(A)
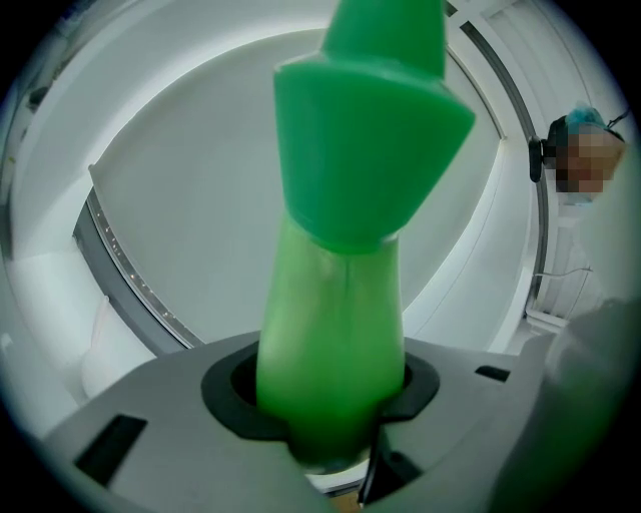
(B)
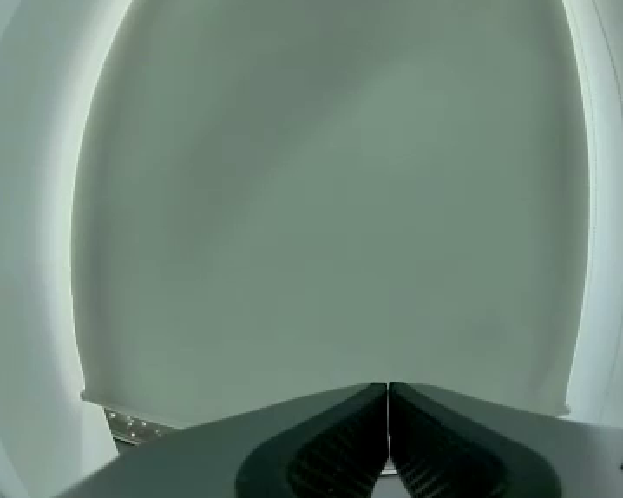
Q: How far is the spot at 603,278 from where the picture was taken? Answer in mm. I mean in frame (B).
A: I'd say 225 millimetres.
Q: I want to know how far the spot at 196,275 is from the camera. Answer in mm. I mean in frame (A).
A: 233 millimetres, roughly.
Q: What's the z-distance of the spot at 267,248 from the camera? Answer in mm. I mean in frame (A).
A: About 257 millimetres.
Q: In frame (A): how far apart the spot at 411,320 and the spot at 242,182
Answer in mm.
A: The distance is about 470 millimetres.
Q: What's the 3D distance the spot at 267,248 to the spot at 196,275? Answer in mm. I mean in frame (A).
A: Roughly 146 millimetres.
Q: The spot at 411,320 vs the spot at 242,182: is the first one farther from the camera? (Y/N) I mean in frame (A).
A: Y.
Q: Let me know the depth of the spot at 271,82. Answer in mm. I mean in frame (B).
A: It's roughly 308 millimetres from the lens.
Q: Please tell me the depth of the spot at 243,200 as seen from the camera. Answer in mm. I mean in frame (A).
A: Approximately 233 millimetres.
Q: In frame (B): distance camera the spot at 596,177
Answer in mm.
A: 232 millimetres from the camera.
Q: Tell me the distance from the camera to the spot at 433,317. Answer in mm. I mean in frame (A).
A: I'd say 296 millimetres.
